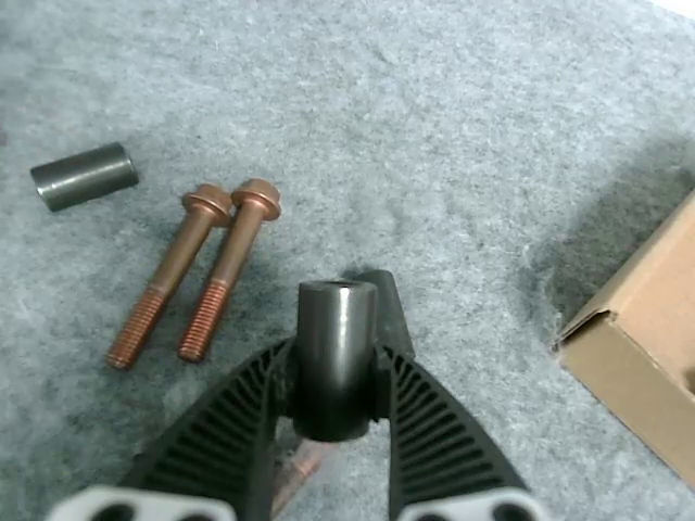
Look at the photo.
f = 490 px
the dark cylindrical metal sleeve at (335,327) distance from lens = 4 in
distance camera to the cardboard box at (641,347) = 6 in
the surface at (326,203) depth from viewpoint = 8 in
